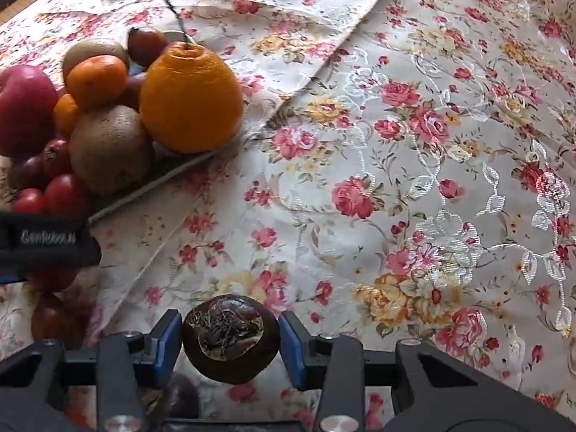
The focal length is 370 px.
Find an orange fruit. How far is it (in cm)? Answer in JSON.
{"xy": [192, 99], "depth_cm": 20.2}
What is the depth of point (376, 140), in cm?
21.0
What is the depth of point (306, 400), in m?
0.165
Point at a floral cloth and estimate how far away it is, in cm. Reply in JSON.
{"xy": [421, 175], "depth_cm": 19.4}
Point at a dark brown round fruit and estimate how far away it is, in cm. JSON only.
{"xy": [230, 334], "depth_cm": 12.3}
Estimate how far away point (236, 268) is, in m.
0.201
